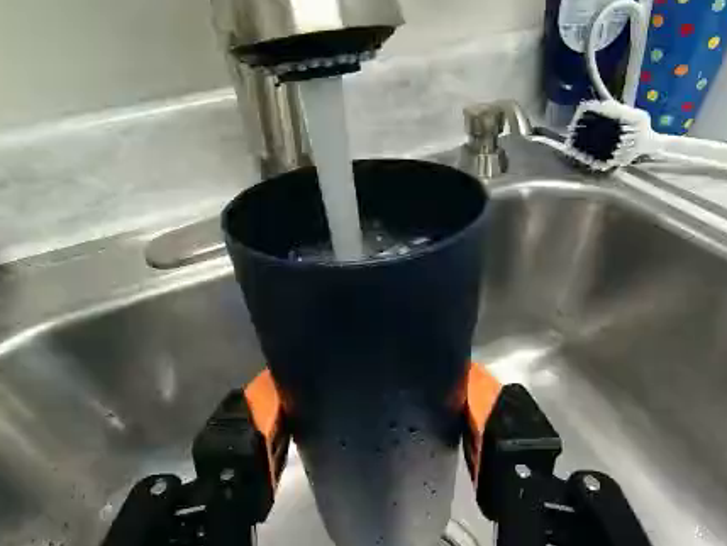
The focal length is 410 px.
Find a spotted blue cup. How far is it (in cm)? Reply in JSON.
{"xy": [685, 14], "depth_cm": 32.5}
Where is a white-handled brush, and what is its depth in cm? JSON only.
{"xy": [610, 136], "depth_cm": 35.7}
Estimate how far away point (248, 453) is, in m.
0.125
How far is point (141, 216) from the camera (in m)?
0.385
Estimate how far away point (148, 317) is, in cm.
31.4
